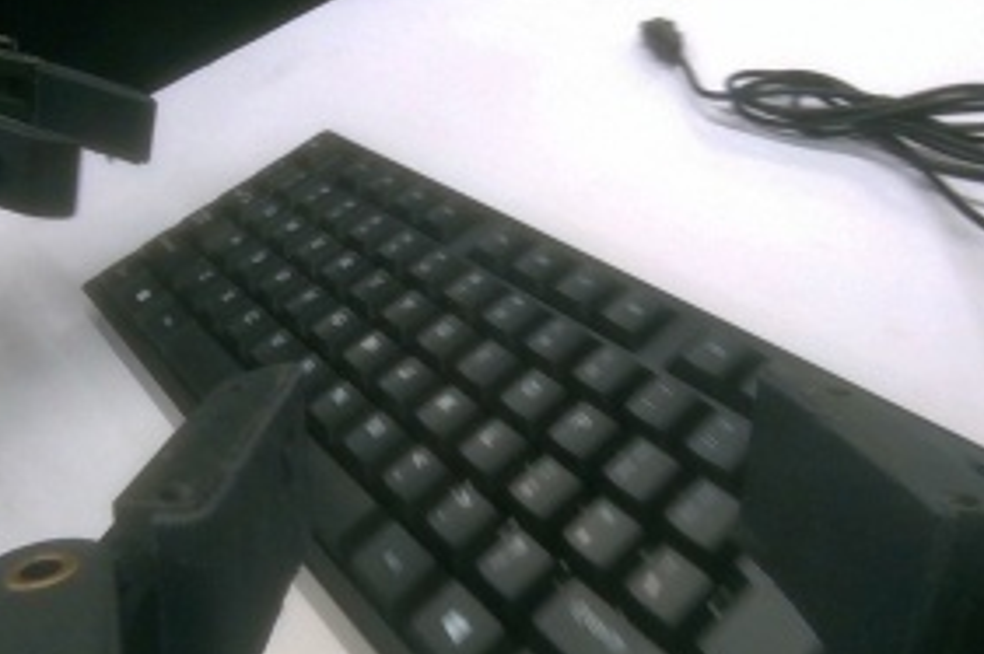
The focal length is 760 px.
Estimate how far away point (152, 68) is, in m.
0.54
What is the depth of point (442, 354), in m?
0.23
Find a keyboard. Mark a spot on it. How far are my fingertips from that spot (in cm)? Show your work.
Where the fingertips would meet: pixel (517, 408), depth: about 11.2 cm
Keyboard: pixel (534, 393), depth: about 20.8 cm
Forward = object depth - fingertip depth = 20.8 - 11.2 = 9.6 cm
Right of the fingertips: about 1.2 cm
Down from the fingertips: about 0.2 cm
Total distance = sqrt(forward^2 + right^2 + down^2) = sqrt(9.6^2 + 1.2^2 + 0.2^2) = 9.7 cm
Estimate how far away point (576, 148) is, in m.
0.33
